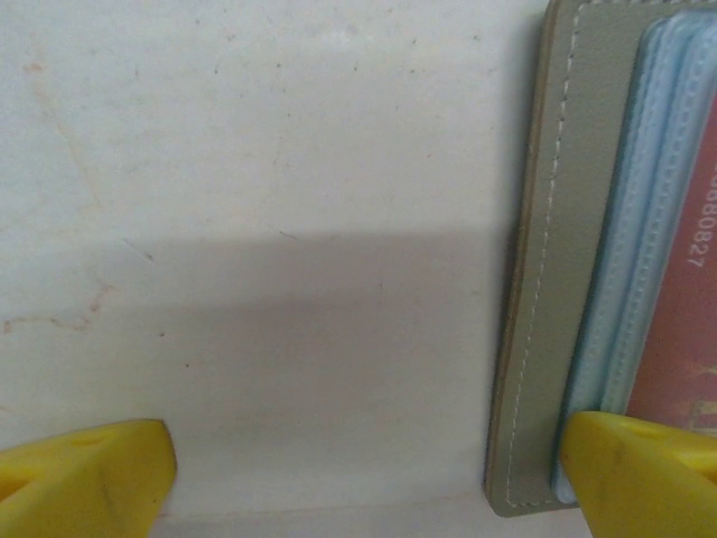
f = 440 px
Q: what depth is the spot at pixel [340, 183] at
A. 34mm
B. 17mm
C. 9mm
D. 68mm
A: D.
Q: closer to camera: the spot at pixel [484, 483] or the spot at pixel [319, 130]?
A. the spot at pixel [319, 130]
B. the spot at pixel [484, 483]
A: A.
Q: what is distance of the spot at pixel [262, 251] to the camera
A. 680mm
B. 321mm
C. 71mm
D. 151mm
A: C.
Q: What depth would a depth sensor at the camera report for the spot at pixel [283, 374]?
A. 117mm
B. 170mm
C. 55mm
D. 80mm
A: D.
